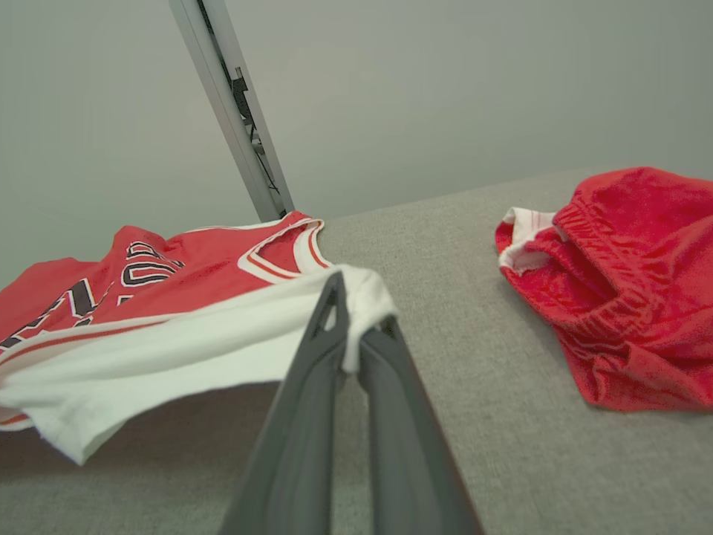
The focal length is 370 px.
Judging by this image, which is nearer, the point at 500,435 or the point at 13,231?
the point at 500,435

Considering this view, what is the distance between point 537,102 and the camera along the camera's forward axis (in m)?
0.587

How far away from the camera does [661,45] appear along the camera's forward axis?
21.12 inches

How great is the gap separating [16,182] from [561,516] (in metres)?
0.892

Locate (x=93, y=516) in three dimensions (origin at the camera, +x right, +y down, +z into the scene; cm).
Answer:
(-12.1, 11.4, 16.2)

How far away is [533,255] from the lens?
0.213m

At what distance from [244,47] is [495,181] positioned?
0.472 meters

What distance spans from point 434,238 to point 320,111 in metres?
0.400

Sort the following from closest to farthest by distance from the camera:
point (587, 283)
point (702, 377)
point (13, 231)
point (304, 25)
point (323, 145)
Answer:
point (702, 377) < point (587, 283) < point (304, 25) < point (323, 145) < point (13, 231)

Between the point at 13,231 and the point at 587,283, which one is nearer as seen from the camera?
the point at 587,283

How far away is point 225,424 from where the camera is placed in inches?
7.28

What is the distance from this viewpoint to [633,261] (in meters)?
0.164

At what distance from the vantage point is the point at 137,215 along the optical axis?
2.237ft

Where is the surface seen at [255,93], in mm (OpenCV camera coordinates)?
(-161, -279, 576)

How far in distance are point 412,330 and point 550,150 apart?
57.4 cm

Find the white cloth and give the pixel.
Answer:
[180,349]

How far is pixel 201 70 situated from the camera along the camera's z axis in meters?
0.556

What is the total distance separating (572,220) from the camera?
197 mm
